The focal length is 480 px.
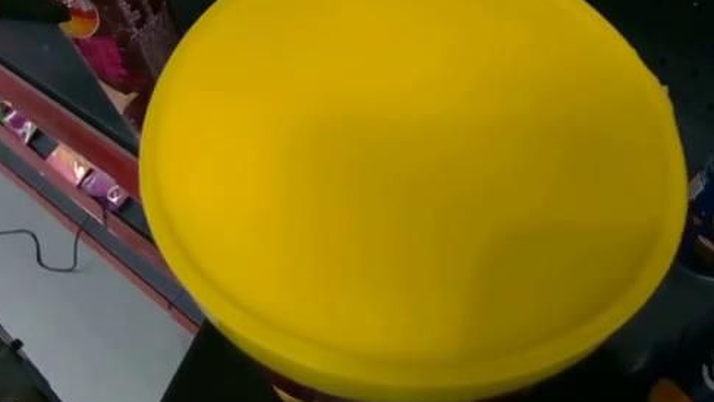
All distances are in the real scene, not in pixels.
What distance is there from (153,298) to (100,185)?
43.9cm

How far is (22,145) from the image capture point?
39.30 inches

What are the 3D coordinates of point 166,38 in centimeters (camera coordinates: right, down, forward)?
(-12.1, -10.2, 30.7)

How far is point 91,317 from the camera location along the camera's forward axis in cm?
132.1

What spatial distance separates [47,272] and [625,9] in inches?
61.25

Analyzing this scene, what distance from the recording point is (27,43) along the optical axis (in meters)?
0.53

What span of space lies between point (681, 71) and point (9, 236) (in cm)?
172.8

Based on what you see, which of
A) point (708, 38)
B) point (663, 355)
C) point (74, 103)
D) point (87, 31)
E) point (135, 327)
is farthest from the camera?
point (135, 327)

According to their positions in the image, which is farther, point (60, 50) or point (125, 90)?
point (60, 50)

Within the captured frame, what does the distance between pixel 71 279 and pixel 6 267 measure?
228mm

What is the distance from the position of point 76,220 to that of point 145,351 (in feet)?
1.49

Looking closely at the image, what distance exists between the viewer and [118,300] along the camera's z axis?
1.33 metres

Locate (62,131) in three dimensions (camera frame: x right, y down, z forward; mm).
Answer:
(-293, -69, 477)

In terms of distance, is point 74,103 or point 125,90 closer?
point 125,90

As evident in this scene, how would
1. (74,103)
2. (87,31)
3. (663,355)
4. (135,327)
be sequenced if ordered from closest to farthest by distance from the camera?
(663,355) < (87,31) < (74,103) < (135,327)

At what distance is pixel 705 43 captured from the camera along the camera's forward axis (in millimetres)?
383

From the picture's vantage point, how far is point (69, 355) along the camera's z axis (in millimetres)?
1278

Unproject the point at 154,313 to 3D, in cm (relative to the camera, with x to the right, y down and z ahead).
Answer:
(-55.2, 30.7, 130.2)

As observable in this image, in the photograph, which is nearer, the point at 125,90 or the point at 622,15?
the point at 125,90

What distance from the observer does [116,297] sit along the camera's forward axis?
52.77 inches

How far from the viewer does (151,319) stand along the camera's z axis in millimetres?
1295

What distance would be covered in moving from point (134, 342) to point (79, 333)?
170 millimetres

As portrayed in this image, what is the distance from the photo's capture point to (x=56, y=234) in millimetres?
1463
